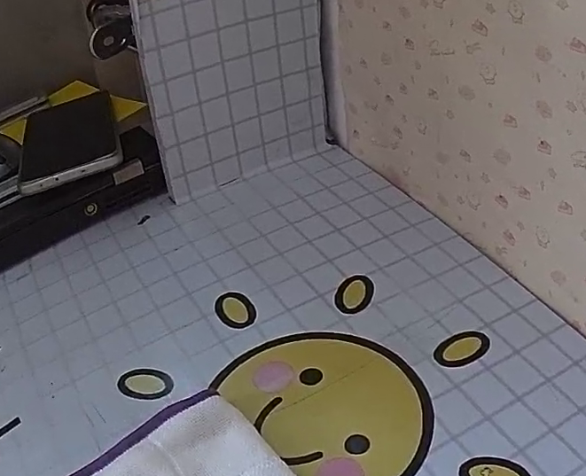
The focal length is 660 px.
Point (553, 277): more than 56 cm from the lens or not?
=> nope
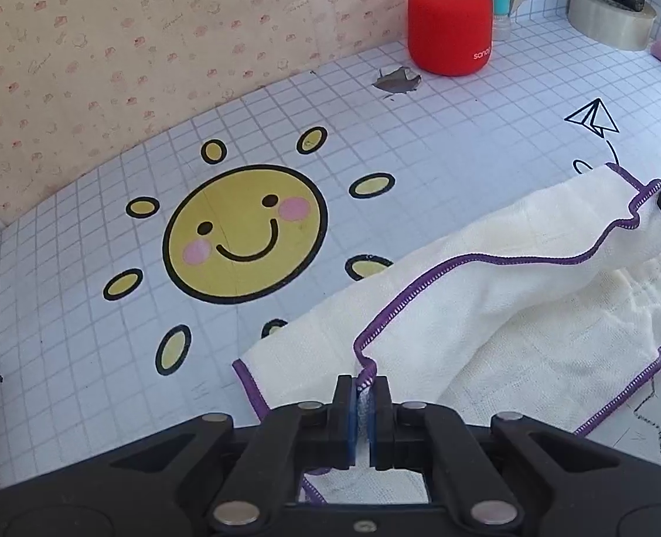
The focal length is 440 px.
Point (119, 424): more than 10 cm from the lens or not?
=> yep
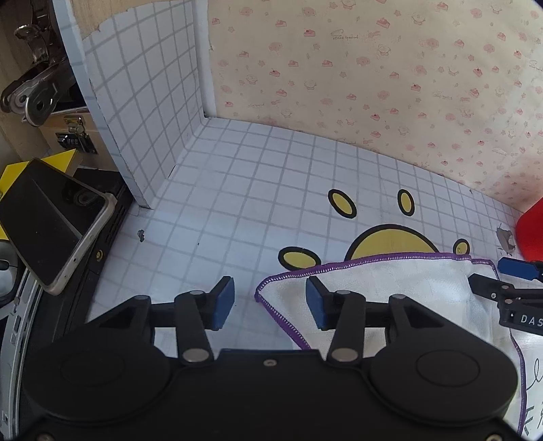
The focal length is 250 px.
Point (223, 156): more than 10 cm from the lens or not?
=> yep
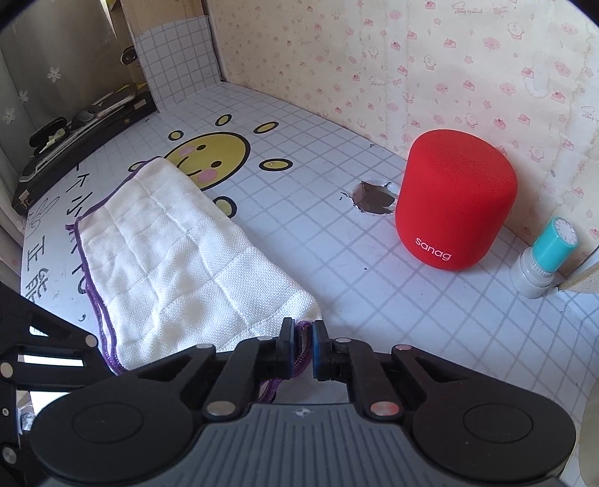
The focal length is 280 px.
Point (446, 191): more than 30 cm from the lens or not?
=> nope
